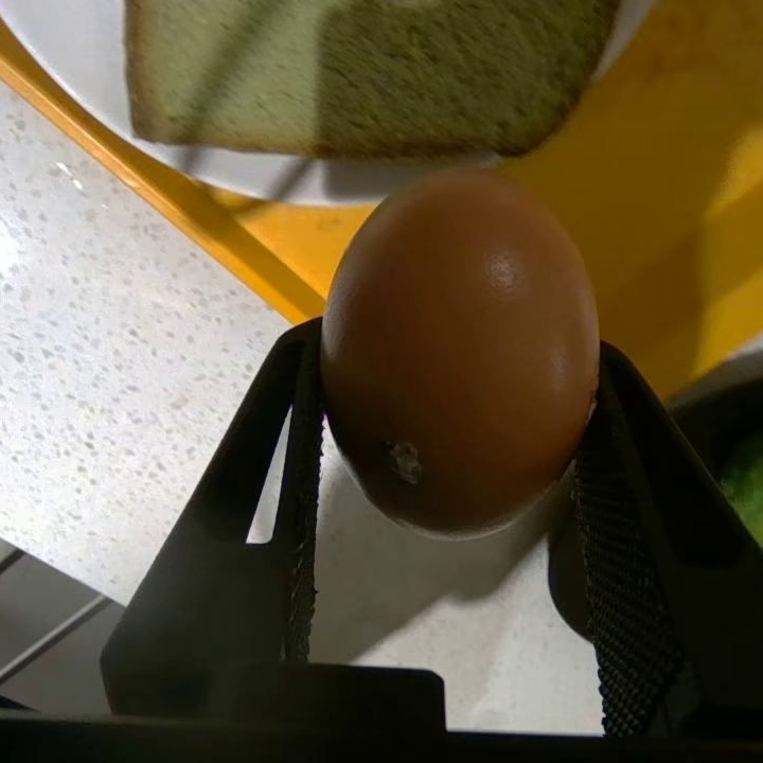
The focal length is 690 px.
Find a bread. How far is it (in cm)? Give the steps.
Location: (312, 77)
Edges: (127, 80), (588, 80)
Size in pixels = 588 - 127 = 461 px
Physical size ~ 13.0 cm
Depth = focal length * physical size / size in pixels = 690 * 13.0 / 461 = 19.5 cm
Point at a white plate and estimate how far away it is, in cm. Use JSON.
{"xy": [57, 33], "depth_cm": 19.2}
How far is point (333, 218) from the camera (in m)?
0.245
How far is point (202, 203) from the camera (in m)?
0.235
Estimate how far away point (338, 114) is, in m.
0.198
